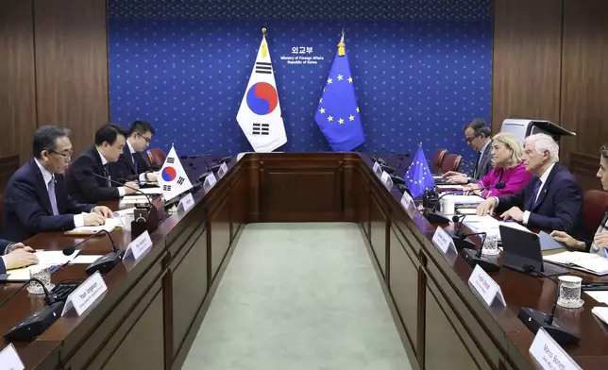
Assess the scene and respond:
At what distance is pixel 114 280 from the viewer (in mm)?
2031

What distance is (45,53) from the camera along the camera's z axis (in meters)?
7.87

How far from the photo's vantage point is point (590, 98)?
7.91 metres

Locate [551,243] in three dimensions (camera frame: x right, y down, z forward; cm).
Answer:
(102, 24, 270)

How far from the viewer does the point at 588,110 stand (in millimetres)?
7930

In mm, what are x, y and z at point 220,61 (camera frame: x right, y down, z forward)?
(-1019, -1502, 7965)

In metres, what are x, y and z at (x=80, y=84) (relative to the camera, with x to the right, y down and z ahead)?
(-2.71, -1.22, 7.92)

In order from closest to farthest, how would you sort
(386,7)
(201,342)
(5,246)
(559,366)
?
(559,366)
(5,246)
(201,342)
(386,7)

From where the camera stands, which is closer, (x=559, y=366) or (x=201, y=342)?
(x=559, y=366)

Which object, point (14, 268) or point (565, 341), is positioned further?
point (14, 268)

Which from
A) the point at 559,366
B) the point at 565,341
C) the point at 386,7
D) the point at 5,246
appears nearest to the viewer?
the point at 559,366

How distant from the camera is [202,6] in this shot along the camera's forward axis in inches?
310

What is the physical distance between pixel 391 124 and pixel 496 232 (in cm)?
515

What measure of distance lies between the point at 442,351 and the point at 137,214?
1481 mm

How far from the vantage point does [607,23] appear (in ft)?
25.5

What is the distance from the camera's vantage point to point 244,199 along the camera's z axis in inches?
261

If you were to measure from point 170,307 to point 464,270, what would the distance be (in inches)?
51.6

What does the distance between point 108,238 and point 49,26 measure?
581 centimetres

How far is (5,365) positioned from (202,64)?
6941 mm

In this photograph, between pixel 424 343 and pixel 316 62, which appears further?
pixel 316 62

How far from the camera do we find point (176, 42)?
7930 millimetres

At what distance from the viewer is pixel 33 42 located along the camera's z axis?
785cm

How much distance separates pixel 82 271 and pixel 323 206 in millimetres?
4838
